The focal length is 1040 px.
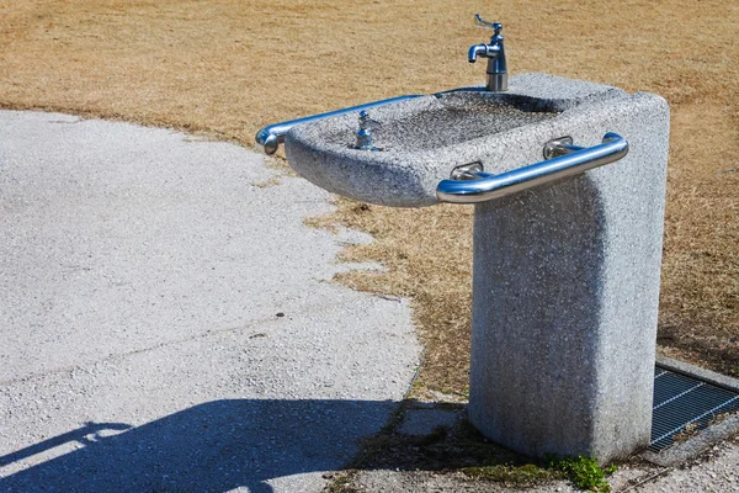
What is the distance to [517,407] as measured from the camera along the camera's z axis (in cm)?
354

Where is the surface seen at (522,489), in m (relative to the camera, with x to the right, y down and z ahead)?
(0.50, 0.80, 3.39)

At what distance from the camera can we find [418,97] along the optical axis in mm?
3674

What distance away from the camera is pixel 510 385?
354cm

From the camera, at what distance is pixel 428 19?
12.4 meters

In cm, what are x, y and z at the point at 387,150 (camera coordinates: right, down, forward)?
(5, -28, 300)

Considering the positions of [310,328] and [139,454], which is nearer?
[139,454]

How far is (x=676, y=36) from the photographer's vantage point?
11.0m

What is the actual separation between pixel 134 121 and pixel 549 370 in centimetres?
558

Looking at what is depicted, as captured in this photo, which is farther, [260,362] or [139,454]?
[260,362]

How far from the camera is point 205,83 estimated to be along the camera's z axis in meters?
9.52

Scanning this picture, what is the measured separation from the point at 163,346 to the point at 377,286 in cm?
115

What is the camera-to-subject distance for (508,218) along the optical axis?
3.34 m

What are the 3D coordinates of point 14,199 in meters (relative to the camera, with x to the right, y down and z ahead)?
(-2.22, -0.30, 6.49)

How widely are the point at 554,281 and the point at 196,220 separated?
129 inches

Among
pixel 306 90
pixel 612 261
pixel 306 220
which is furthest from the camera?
pixel 306 90

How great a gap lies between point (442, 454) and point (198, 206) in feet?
10.4

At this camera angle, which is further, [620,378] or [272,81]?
[272,81]

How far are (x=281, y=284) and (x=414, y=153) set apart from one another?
260cm

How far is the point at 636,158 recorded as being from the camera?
325 cm

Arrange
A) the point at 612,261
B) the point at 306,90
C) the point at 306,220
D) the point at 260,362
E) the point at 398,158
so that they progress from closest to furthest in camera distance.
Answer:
the point at 398,158
the point at 612,261
the point at 260,362
the point at 306,220
the point at 306,90

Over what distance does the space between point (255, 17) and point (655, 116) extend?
381 inches

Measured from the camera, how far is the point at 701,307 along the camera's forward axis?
4.86m
